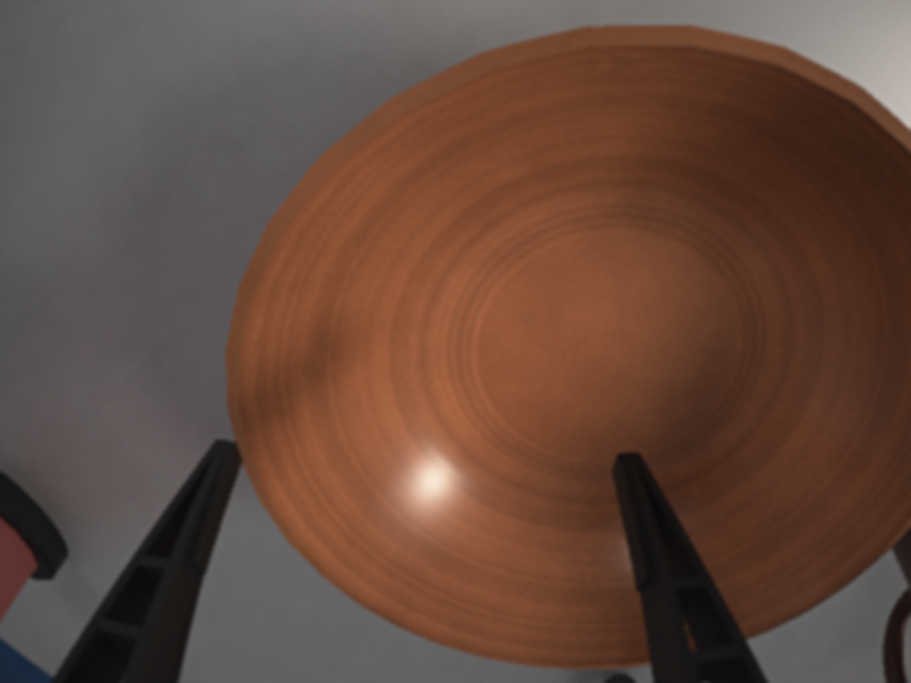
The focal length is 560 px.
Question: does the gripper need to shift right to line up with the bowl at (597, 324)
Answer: yes

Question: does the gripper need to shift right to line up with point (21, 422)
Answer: no

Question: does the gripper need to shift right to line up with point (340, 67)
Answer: no

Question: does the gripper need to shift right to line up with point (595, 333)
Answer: yes

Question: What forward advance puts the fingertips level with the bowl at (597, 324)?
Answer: That'd be 5.7 cm.

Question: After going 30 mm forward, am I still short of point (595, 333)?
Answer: yes

